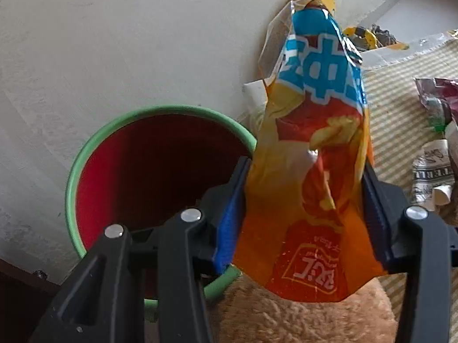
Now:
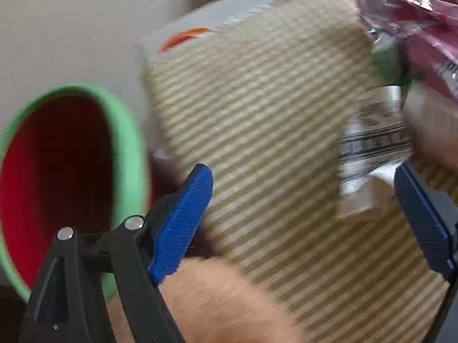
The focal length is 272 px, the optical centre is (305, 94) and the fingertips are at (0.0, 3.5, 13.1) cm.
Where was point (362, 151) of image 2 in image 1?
[426, 178]
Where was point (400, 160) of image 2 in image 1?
[448, 184]
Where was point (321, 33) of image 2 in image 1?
[392, 102]
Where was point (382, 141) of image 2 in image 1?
[437, 173]
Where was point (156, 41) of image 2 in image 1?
[261, 88]
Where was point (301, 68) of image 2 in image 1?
[380, 126]
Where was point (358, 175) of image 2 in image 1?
[424, 192]
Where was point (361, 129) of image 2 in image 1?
[426, 164]
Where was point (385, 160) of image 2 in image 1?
[439, 184]
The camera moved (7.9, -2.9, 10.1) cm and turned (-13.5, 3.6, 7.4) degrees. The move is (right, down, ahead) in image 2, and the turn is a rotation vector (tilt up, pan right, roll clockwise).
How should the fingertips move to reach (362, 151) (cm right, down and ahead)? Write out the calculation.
In image 1: (426, 178)
Lens distortion: too large to triangulate
Depth by eye ≈ 17.4 cm
Right of the camera ≈ 3.8 cm
Down from the camera ≈ 3.8 cm
Offset = (right, down, depth) - fingertips = (3.8, 3.8, 17.4) - (0.0, 3.5, 13.1) = (3.8, 0.3, 4.3) cm
Between the fingers? no
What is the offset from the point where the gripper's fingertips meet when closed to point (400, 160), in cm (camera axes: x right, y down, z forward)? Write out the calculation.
In image 1: (448, 184)
Lens distortion: too large to triangulate
Depth by eye ≈ 16.9 cm
Right of the camera ≈ 6.4 cm
Down from the camera ≈ 4.4 cm
Offset = (right, down, depth) - fingertips = (6.4, 4.4, 16.9) - (0.0, 3.5, 13.1) = (6.4, 0.9, 3.8) cm
Between the fingers? no
